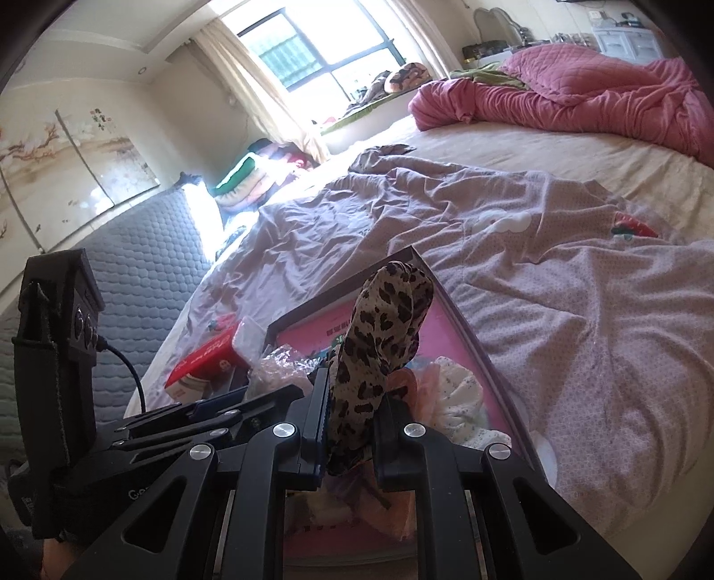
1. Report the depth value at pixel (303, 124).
~2.17 m.
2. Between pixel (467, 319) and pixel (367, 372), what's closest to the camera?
Pixel (367, 372).
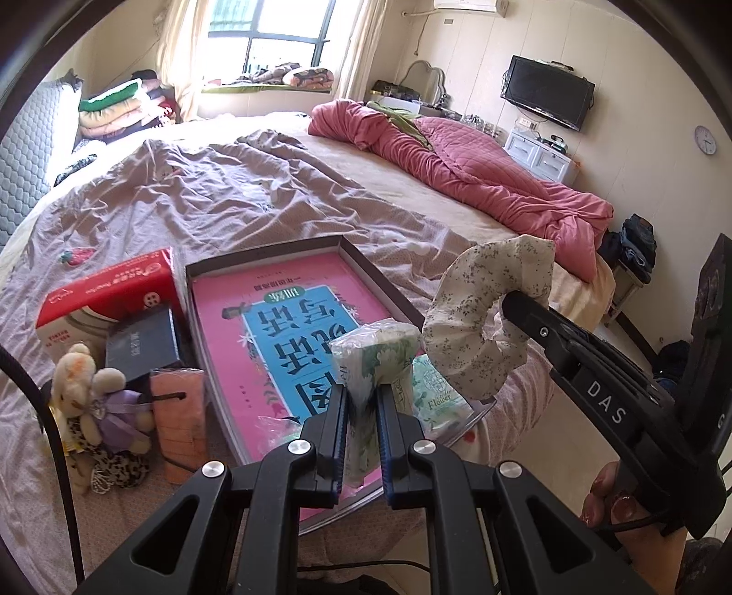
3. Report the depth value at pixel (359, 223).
~0.51 m.
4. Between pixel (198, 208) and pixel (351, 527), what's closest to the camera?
Pixel (351, 527).
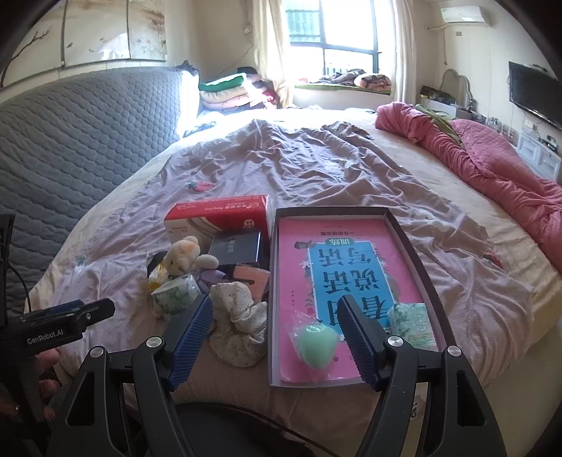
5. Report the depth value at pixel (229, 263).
~0.27 m.
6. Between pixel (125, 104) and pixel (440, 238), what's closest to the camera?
Pixel (440, 238).
